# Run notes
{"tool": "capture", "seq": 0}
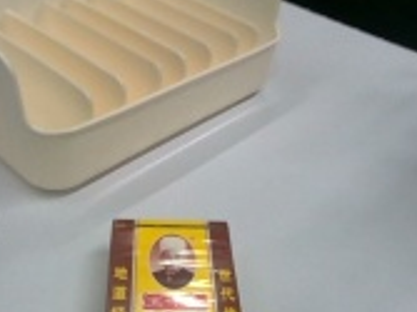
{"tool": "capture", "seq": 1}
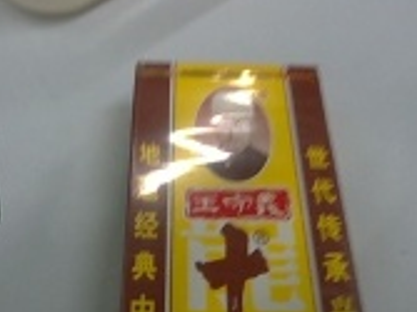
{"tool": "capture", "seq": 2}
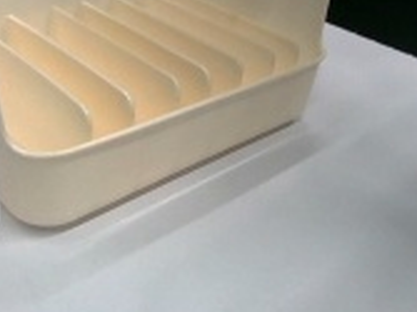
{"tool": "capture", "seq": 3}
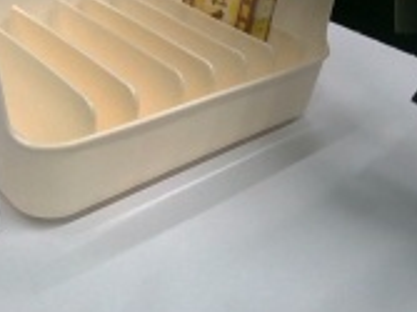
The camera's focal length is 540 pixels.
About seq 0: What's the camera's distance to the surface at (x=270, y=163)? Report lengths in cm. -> about 37 cm
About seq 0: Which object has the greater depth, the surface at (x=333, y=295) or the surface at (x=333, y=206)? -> the surface at (x=333, y=206)
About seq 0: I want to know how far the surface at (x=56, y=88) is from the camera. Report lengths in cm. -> about 31 cm
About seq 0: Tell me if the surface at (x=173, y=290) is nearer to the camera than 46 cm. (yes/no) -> yes
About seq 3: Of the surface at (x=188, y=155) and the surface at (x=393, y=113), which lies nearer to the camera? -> the surface at (x=188, y=155)
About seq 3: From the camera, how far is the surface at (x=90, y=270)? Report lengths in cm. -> about 24 cm
